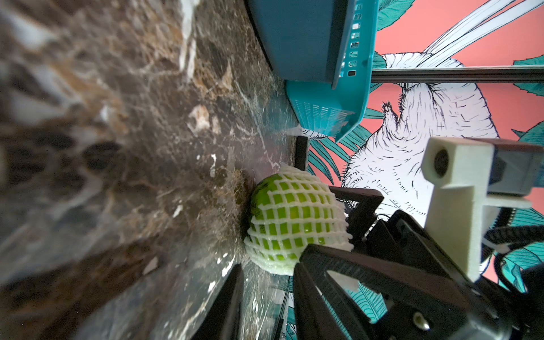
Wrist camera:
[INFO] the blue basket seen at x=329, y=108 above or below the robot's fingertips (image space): above
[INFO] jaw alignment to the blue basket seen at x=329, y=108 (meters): right 0.09, up 0.03
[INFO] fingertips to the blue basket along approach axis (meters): 0.21
